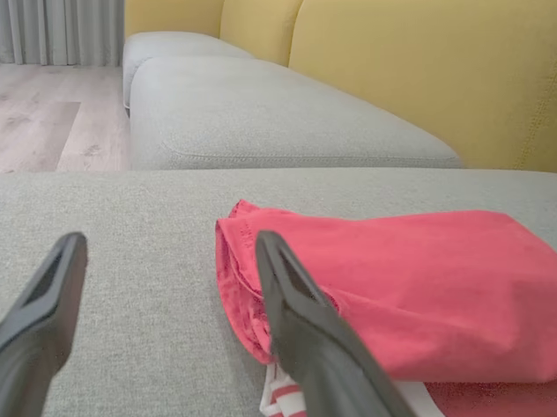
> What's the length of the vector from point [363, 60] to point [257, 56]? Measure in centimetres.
86.0 cm.
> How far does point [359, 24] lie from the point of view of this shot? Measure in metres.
1.259 m.
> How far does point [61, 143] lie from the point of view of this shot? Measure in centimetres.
156.1 cm.
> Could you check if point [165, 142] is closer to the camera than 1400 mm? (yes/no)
Yes.
